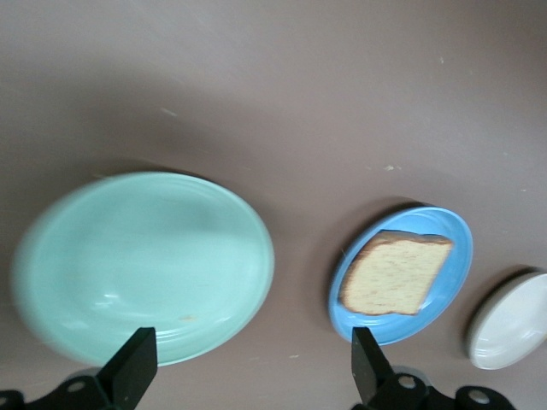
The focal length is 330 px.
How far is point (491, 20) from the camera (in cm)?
31.9
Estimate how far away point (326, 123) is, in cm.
30.4
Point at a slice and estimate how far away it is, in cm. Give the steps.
Pixel: (395, 273)
Endpoints: (369, 315), (413, 234)
Span in the image = √((413 − 369)² + (315 − 234)²) = 92 px
Real span ≈ 11.3 cm
Distance = focal length × real span / span in the image = 330 × 11.3 / 92 = 40.5 cm
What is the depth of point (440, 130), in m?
0.354
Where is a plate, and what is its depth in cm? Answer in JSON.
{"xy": [449, 231], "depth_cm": 40.2}
